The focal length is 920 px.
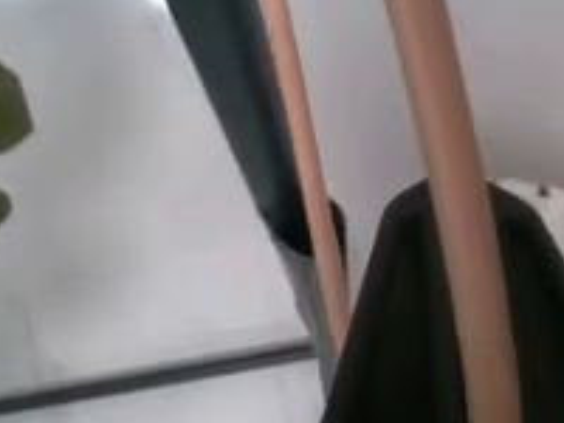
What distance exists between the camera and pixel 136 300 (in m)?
1.118

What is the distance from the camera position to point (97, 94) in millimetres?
1229

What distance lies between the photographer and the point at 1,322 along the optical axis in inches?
44.79

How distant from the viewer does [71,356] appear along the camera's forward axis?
3.632ft

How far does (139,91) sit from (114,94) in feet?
0.110

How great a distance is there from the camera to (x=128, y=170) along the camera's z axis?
1.177 meters

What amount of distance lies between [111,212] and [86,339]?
160mm

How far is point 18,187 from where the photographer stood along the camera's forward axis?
1.189 m

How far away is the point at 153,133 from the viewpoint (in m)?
1.191

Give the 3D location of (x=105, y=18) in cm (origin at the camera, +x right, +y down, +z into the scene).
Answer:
(-23.2, -25.9, 125.9)

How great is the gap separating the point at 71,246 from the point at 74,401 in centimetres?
19.2

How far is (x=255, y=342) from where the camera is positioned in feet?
3.554

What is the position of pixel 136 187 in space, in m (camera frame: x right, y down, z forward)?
(-0.178, -0.030, 1.167)

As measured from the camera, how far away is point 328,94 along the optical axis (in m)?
1.163

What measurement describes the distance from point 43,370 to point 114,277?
13.5cm

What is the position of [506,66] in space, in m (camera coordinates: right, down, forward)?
(0.295, -0.192, 1.182)
